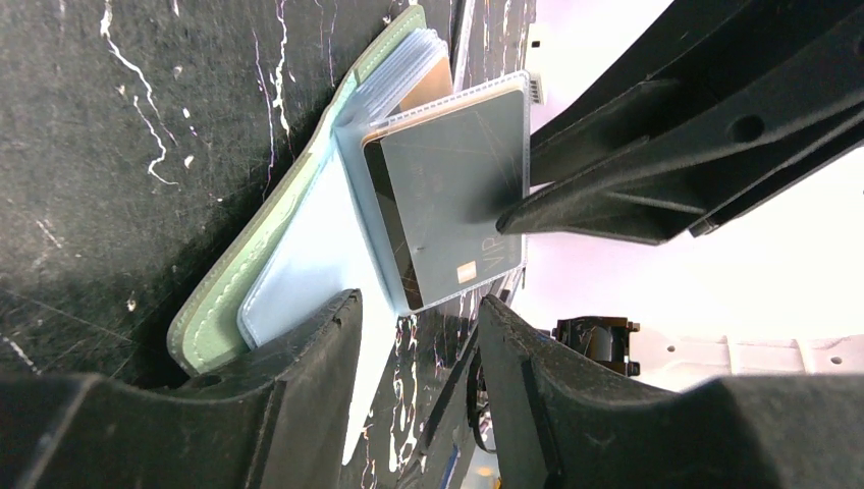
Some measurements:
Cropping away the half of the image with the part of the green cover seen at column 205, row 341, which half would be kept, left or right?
Right.
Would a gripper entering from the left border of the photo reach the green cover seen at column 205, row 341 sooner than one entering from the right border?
Yes.
